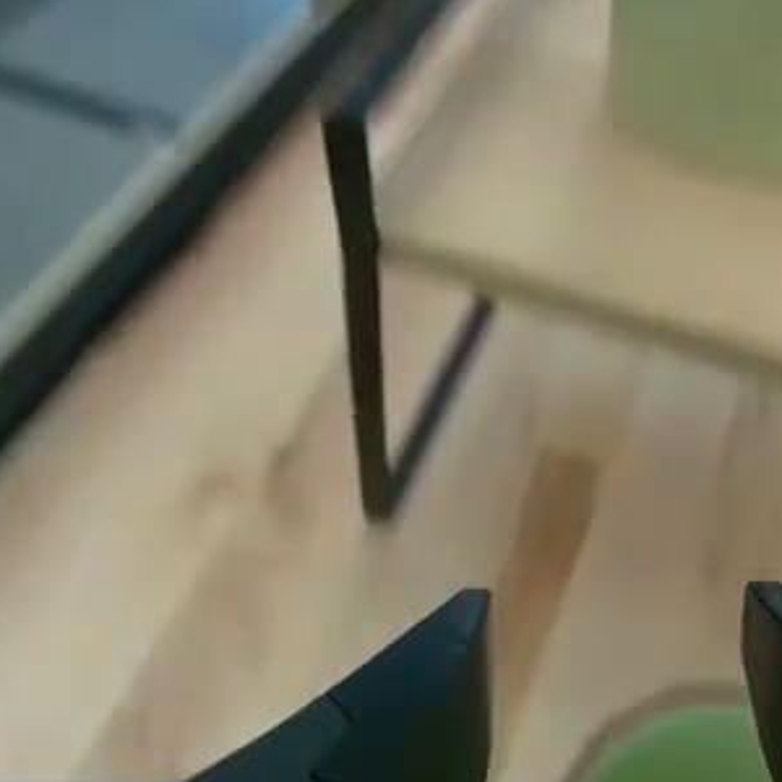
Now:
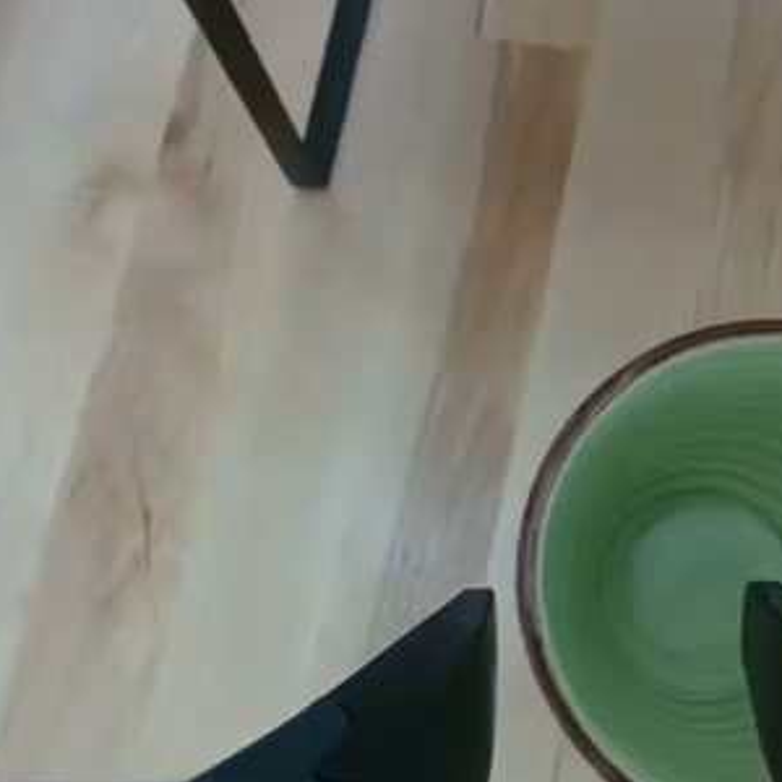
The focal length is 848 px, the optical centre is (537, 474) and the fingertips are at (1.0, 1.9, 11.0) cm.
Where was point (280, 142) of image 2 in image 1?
[370, 475]
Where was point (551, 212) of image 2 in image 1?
[563, 576]
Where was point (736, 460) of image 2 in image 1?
out of view
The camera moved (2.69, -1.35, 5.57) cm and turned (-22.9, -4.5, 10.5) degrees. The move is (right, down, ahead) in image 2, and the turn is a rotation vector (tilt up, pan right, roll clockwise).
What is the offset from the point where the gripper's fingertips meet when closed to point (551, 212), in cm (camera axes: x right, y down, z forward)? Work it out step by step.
In image 1: (563, 576)
Lens distortion: small
Corrected for the turn = (563, 576) rotated by (22.9, 4.5, -10.5) degrees = (619, 218)
Disparity in x = 619 - 551 = 68 px
Pixels from centre = 619 - 537 = 82 px
Depth = (focal length · move right - pixels from centre · move ahead) / disparity = (848 · 2.69 - 82 · 5.57) / 68 = (2281.12 - 456.74) / 68 = 1824.38 / 68 = 26.8 cm
Right of the camera = (x - centre x) · depth / focal length = (551 - 537) · 26.8 / 848 = 0.4 cm
Down from the camera = (y - centre y) · depth / focal length = (212 - 474) · 26.8 / 848 = -8.3 cm
From the fingertips = (right, down, depth) - fingertips = (0.4, -8.3, 26.8) - (1.0, 1.9, 11.0) = (-0.6, -10.2, 15.8) cm
Would the fingertips close on that exact spot? no
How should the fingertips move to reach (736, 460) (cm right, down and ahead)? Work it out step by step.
In image 1: out of view, so can't triangulate
Estimated depth ≈ 22.2 cm
Right of the camera = (x - centre x) · depth / focal length = (736 - 537) · 22.2 / 848 = 5.2 cm
Down from the camera = (y - centre y) · depth / focal length = (460 - 474) · 22.2 / 848 = -0.4 cm
From the fingertips = (right, down, depth) - fingertips = (5.2, -0.4, 22.2) - (1.0, 1.9, 11.0) = (4.2, -2.3, 11.2) cm
Would the fingertips close on that exact spot? no
